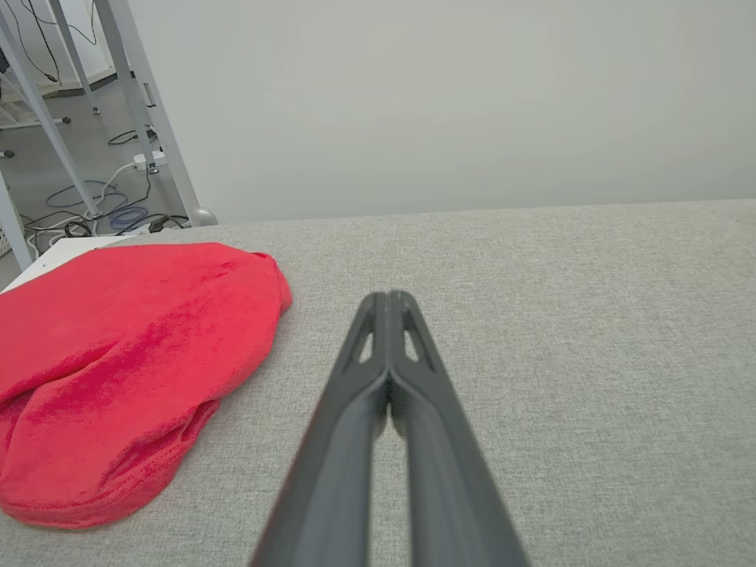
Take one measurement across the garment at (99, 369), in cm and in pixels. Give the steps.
Physical size ≈ 19.3 cm
Edge pixels: (35, 523), (152, 244)
Apparent size = √((152 - 35)² + (523 - 244)²) = 303 px
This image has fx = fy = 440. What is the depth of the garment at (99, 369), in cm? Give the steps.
Distance = focal length · physical size / apparent size = 440 · 19.3 / 303 = 28.0 cm
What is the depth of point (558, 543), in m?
0.201
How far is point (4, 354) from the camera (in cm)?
26.2
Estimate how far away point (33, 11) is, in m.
2.164
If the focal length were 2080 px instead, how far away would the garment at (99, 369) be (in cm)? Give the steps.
Distance = focal length · physical size / apparent size = 2080 · 19.3 / 303 = 132.5 cm
